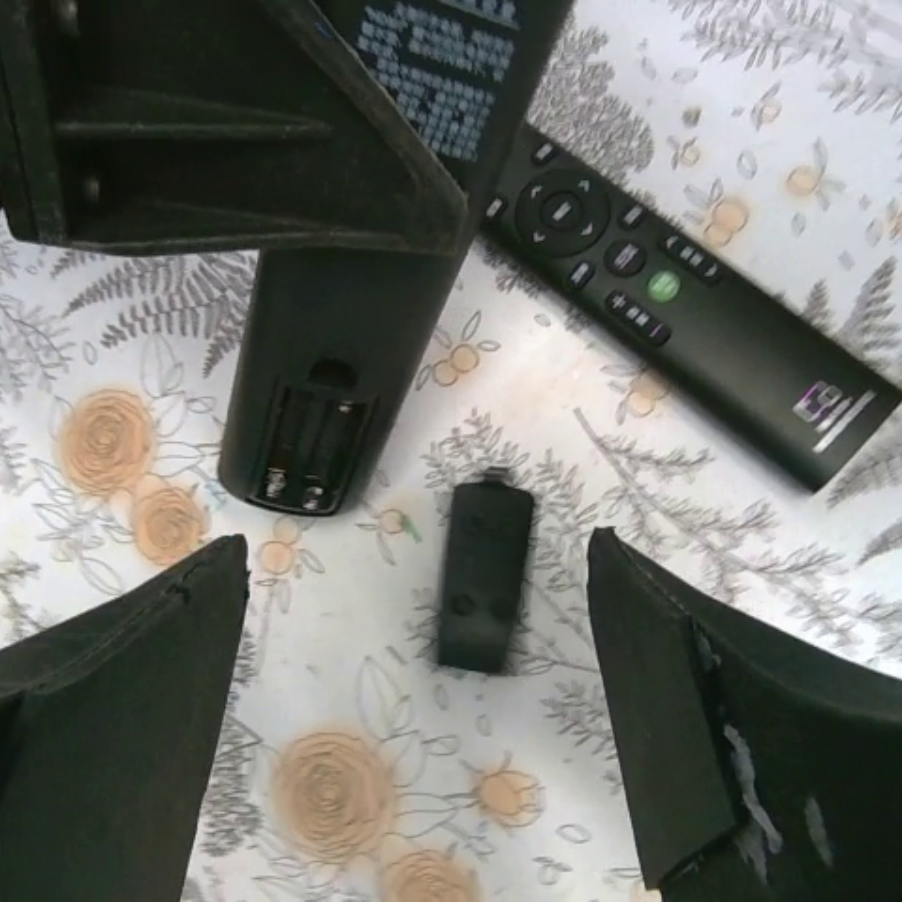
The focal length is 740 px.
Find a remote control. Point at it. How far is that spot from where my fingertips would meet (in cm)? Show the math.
Where the fingertips would meet: pixel (416, 554), depth: about 14.9 cm
Remote control: pixel (775, 380), depth: about 20.9 cm
Ahead = object depth - fingertip depth = 20.9 - 14.9 = 6.0 cm
Right of the fingertips: about 10.1 cm
Down from the fingertips: about -4.2 cm
Total distance = sqrt(ahead^2 + right^2 + down^2) = sqrt(6.0^2 + 10.1^2 + (-4.2)^2) = 12.5 cm
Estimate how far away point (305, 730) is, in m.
0.236
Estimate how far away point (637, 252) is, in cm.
22.2
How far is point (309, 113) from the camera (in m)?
0.134
